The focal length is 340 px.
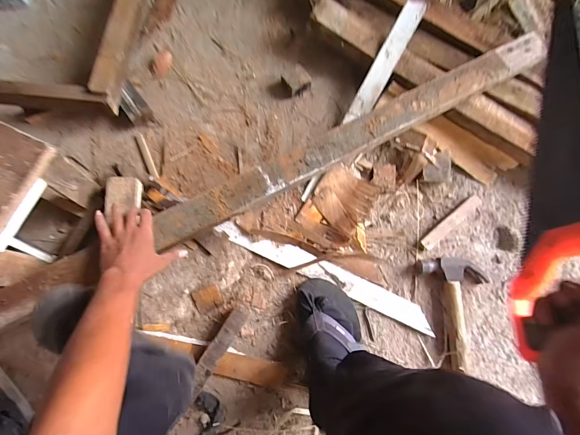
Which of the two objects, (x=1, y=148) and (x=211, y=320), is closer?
(x=1, y=148)

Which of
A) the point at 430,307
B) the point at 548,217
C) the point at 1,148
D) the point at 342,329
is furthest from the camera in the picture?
the point at 430,307

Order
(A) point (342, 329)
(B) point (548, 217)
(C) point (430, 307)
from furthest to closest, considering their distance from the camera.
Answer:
1. (C) point (430, 307)
2. (A) point (342, 329)
3. (B) point (548, 217)

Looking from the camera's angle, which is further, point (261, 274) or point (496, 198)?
point (496, 198)

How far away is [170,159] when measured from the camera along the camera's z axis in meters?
0.71

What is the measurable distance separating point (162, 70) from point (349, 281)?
2.070 ft

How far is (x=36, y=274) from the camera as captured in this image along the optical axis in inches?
20.18

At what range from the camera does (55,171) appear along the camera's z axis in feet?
1.64

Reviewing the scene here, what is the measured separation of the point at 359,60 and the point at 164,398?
2.402 feet

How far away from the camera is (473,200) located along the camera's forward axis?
0.80 metres

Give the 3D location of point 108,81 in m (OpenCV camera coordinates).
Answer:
(-0.365, -0.273, 0.647)

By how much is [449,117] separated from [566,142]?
0.41m

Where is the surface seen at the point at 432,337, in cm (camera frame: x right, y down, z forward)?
(27.1, 23.3, 70.7)

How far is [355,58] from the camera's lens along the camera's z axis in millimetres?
765

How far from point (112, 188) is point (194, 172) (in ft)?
0.56

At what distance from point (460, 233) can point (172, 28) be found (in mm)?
810

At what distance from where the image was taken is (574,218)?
1.267 ft

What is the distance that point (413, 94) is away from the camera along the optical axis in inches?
27.12

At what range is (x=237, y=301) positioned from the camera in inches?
26.78

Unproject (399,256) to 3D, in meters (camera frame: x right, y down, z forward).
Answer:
(0.221, 0.081, 0.748)

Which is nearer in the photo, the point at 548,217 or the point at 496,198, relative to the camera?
the point at 548,217

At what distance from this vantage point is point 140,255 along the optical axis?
513 mm

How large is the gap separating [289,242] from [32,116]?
2.097 ft
